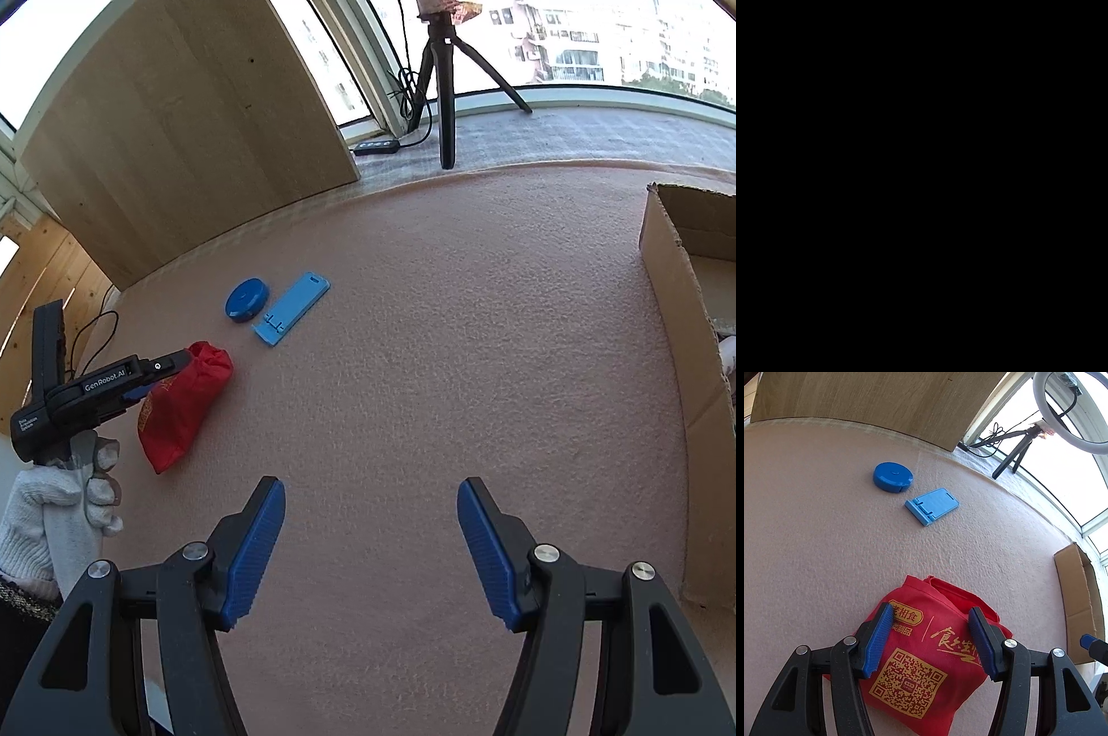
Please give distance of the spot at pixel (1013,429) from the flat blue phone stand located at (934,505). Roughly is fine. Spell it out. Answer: forty centimetres
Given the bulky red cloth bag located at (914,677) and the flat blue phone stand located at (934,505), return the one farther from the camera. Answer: the flat blue phone stand
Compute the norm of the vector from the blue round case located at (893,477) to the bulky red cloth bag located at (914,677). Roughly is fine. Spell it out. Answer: twenty centimetres
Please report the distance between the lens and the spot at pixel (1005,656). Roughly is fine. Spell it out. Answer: seven centimetres
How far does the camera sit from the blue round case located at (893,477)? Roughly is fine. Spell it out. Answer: nineteen centimetres
